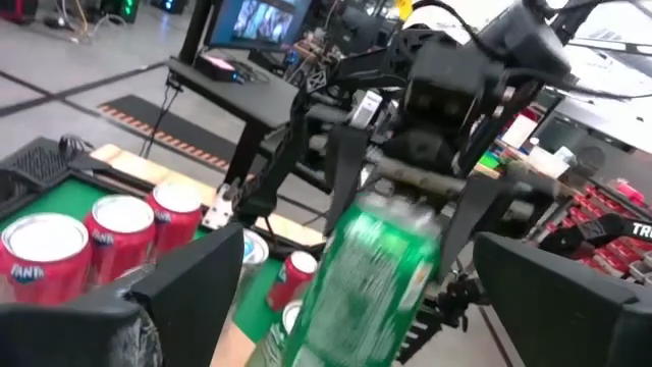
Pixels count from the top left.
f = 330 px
The silver-topped can located at (268, 352) — left of the gripper or not? Answer yes or no.
Answer: Yes.
alignment move for the green soda can located at (363, 296) in m?
Answer: Shift it 0.008 metres right and 0.061 metres down.
How far is the silver-topped can located at (268, 352) displaced vertically from the end effector's aim, in the end effector frame in m?
Answer: I'd say 0.192 metres down.
Robot self-check: advance 0.32 metres in gripper direction; still short of the silver-topped can located at (268, 352)? Answer yes or no.
Answer: No.
How far forward is the green soda can located at (363, 296), measured from the fingertips along where the gripper points in m?
Answer: Something like 0.051 metres.
